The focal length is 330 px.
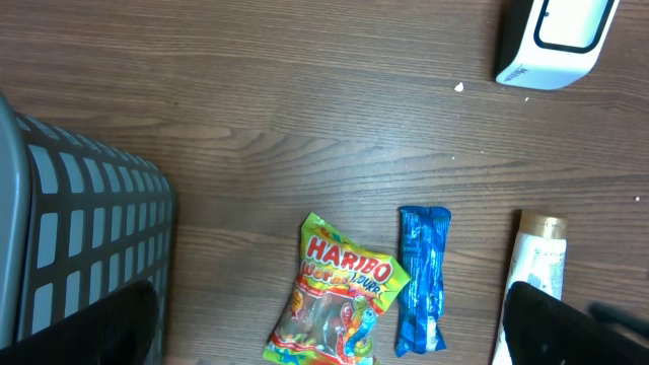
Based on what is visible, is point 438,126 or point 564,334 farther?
point 438,126

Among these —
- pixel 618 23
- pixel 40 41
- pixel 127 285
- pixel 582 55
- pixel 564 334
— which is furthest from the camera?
pixel 618 23

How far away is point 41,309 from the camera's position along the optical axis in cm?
16.3

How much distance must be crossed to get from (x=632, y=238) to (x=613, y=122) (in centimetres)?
15.4

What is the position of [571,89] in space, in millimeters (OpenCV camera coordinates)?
(317, -121, 421)

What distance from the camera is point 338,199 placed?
1.342 ft

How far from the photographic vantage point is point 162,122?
40.1 centimetres

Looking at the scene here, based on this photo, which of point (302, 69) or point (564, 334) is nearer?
point (564, 334)

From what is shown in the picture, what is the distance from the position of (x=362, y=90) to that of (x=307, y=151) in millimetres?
102

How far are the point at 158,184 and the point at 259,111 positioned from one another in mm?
145

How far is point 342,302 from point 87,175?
279 millimetres

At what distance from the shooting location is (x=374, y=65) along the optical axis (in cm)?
41.0

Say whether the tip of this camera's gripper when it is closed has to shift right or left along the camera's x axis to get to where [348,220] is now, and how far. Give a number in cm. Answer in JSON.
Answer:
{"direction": "right", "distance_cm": 2.9}

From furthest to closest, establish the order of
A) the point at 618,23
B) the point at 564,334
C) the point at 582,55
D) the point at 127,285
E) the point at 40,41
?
1. the point at 618,23
2. the point at 40,41
3. the point at 582,55
4. the point at 127,285
5. the point at 564,334

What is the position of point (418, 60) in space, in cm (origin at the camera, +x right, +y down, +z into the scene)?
(11.6, -15.5, 41.3)

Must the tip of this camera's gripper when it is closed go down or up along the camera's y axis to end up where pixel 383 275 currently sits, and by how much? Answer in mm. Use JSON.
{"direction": "down", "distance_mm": 71}

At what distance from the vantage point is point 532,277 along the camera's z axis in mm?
383

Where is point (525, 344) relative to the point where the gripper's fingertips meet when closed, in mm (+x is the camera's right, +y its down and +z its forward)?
(50, 5, -16)

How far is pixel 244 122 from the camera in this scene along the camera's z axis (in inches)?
15.92

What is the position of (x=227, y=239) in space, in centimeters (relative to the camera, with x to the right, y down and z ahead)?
(-12.1, 6.9, 40.4)

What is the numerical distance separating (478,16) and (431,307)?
0.36 metres

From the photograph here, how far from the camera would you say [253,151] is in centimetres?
40.5

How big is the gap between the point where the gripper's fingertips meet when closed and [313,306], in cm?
29.6

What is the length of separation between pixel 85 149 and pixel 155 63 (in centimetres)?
22.7

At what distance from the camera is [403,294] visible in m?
0.39

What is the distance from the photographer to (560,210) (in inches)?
16.54
